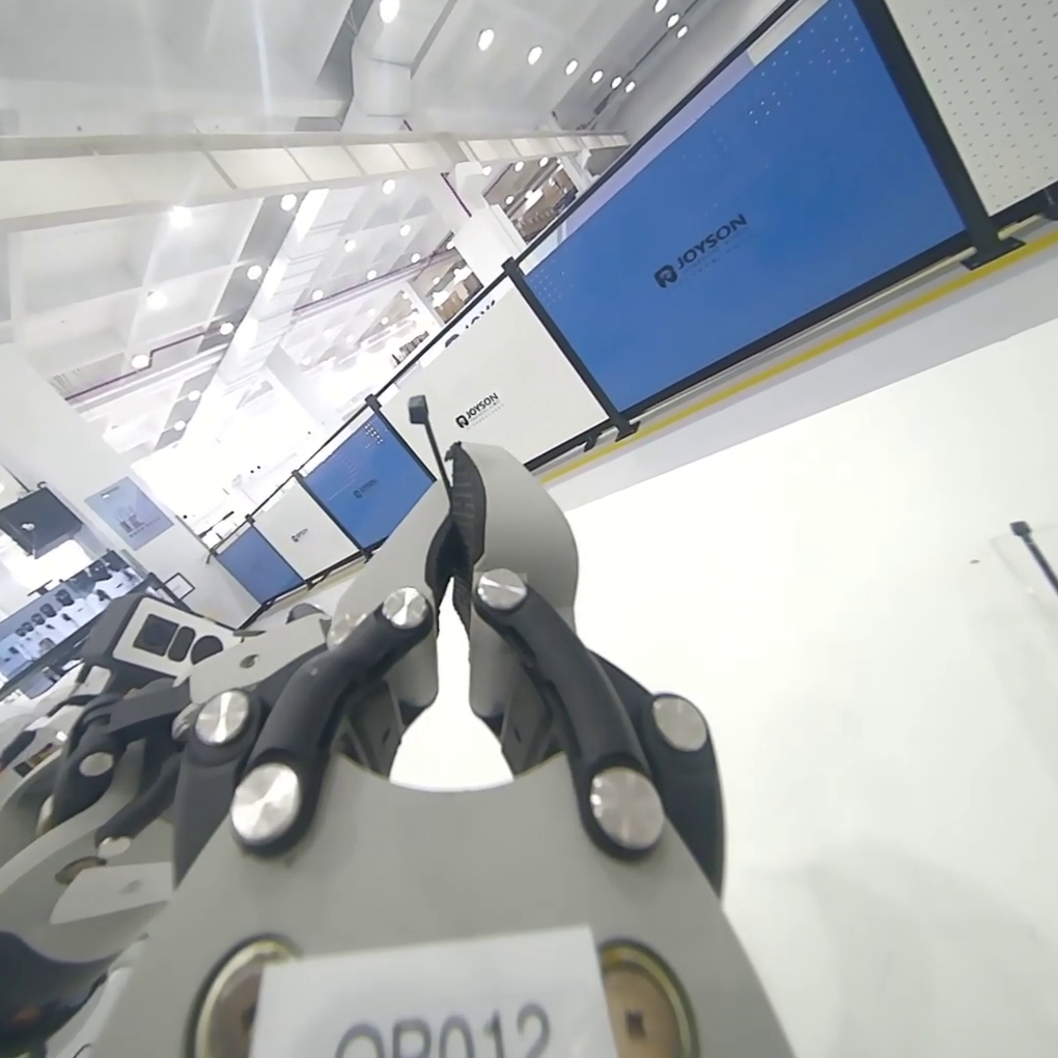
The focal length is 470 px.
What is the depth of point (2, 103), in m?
2.439
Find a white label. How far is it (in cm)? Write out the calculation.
Position in the image: (526, 995)
Opposite edges: (259, 992), (603, 992)
Apparent size = 603 - 259 = 344 px
Physical size ~ 3.2 cm
Distance from the camera = focal length * physical size / apparent size = 470 * 3.2 / 344 = 4.4 cm
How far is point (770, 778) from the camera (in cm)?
21.3
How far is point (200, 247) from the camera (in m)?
3.966
